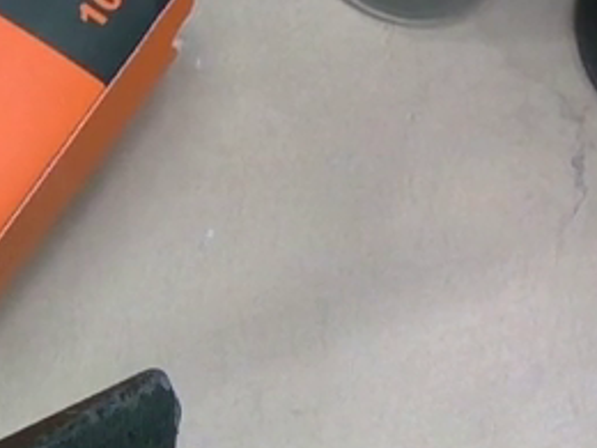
viewer distance to the point at x=499, y=67 (m) ... 0.38
further back: the point at x=386, y=116 or the point at x=35, y=138 ... point at x=386, y=116
depth reading for the point at x=244, y=343 (m) ... 0.33
the point at x=244, y=343 distance from the point at x=380, y=249 (m) ... 0.06
distance from camera to the point at x=65, y=352 (m) ... 0.31
the point at x=122, y=357 depth value (m) ... 0.31
